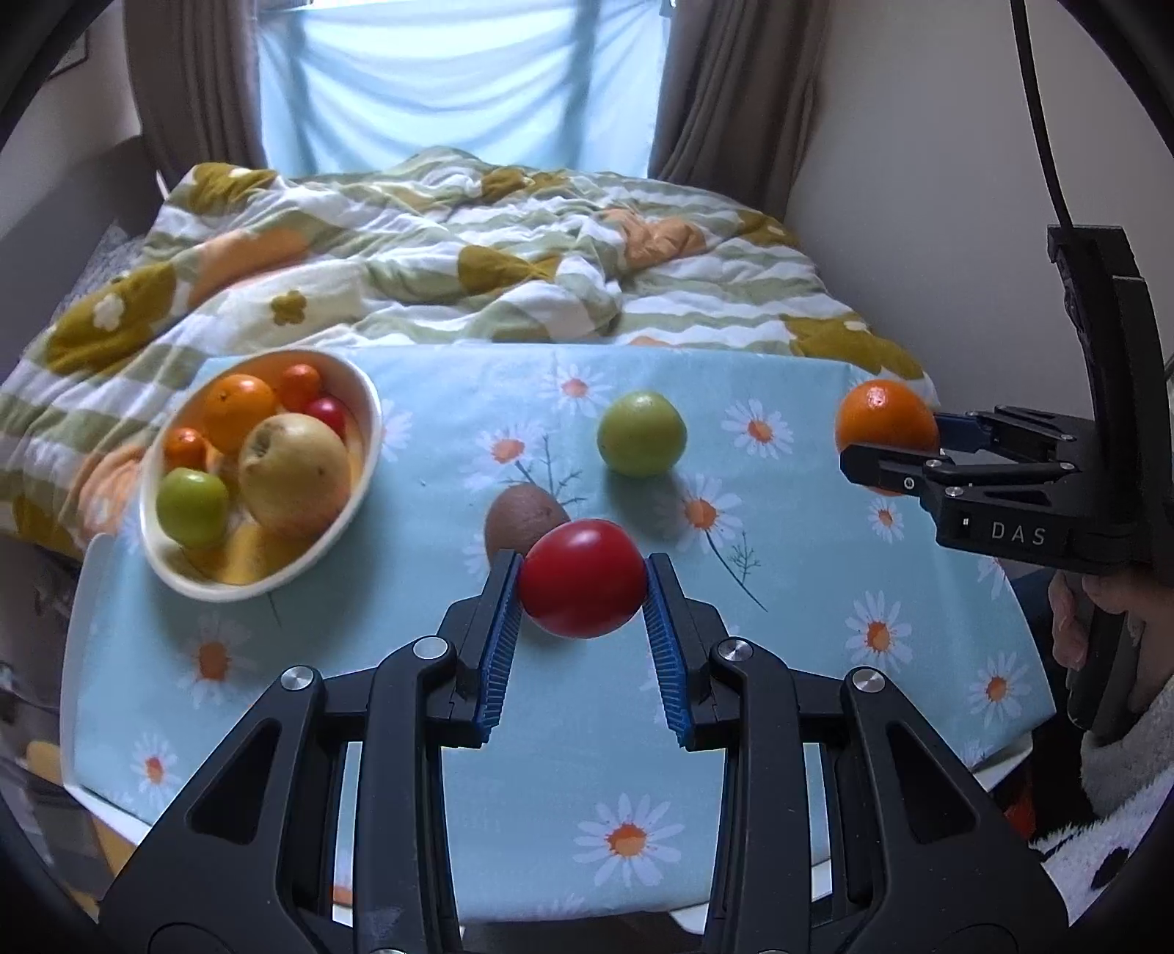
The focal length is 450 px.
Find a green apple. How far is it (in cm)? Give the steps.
Position in the image: (642, 434)
Edges: (596, 434), (687, 434)
Apparent size = 687 − 596 = 91 px
True size ≈ 5.6 cm
Depth = focal length × true size ÷ apparent size = 450 × 5.6 ÷ 91 = 27.7 cm
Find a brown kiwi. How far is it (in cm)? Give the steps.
Position in the image: (517, 517)
Edges: (484, 545), (550, 494)
Apparent size = √((550 − 484)² + (545 − 494)²) = 83 px
True size ≈ 4.6 cm
Depth = focal length × true size ÷ apparent size = 450 × 4.6 ÷ 83 = 24.9 cm
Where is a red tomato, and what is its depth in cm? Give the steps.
Position in the image: (582, 577)
Edges: (531, 617), (634, 544)
Apparent size = √((634 − 531)² + (617 − 544)²) = 126 px
True size ≈ 3.2 cm
Depth = focal length × true size ÷ apparent size = 450 × 3.2 ÷ 126 = 11.4 cm
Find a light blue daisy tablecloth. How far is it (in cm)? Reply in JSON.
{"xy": [807, 660], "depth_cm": 22.9}
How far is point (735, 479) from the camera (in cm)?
30.7
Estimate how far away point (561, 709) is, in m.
0.205
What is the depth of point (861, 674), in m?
0.062
